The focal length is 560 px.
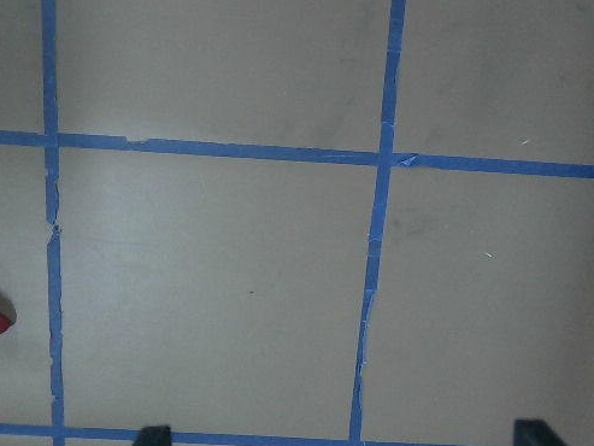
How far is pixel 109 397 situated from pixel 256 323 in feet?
0.440

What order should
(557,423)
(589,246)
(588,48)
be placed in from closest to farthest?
(588,48)
(589,246)
(557,423)

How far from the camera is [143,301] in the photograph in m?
0.430

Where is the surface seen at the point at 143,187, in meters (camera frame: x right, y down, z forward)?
(-0.113, -0.026, 0.413)

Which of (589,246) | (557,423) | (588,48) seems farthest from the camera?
(557,423)

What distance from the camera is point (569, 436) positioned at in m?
0.461

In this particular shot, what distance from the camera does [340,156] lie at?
41.1cm

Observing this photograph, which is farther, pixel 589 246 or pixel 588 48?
pixel 589 246

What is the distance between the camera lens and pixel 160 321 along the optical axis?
434 mm

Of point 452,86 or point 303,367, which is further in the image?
point 303,367

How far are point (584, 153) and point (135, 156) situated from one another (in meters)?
0.330

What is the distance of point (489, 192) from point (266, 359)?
21.4cm

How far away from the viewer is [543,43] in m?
0.397

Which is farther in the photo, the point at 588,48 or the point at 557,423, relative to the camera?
the point at 557,423

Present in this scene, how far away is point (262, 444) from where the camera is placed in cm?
45.8

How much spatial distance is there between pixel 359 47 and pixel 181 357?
270mm

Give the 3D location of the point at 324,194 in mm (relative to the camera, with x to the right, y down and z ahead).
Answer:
(21, -21, 416)

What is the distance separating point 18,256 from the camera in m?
0.422

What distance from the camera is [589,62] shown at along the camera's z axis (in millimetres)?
400

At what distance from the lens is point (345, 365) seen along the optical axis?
1.458 ft

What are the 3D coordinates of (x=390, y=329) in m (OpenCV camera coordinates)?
(0.074, 0.084, 0.439)

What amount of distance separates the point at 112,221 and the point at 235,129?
0.115 metres

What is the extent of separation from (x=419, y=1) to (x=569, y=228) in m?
0.202
